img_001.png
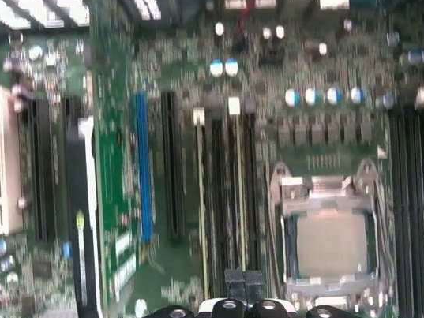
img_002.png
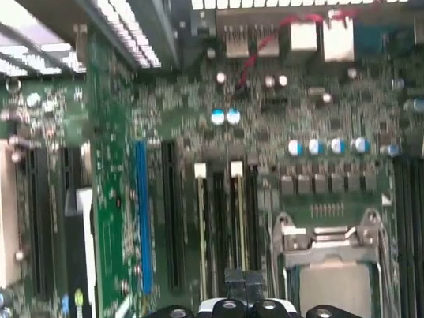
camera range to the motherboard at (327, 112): 19.4 centimeters.
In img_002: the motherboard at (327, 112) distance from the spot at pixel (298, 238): 8.0 centimeters.
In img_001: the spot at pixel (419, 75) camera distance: 19.7 centimeters.
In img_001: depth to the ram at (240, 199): 19.6 centimeters.
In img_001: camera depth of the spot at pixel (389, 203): 19.5 centimeters.
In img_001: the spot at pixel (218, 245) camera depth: 19.5 centimeters.
